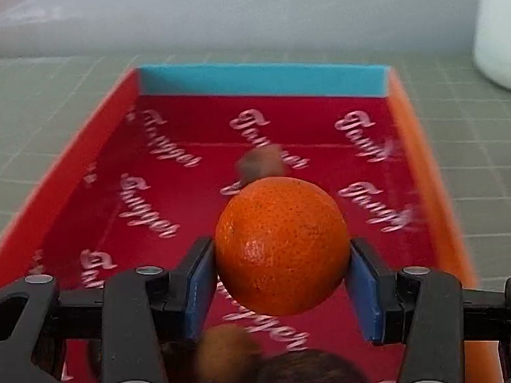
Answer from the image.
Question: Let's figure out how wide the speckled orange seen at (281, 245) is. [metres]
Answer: 0.03 metres

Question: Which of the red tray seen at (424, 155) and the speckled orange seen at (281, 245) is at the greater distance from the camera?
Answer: the red tray

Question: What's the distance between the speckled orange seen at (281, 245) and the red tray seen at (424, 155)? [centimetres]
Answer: 12 centimetres

